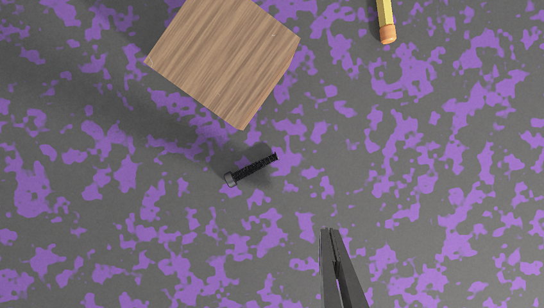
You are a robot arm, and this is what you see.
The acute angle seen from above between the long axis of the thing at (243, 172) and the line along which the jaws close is 27°.
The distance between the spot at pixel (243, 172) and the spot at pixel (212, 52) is 70 millimetres.
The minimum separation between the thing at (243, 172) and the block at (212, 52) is 19 millimetres.
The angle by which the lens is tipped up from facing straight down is 5°.
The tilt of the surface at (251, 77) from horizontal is 0°.
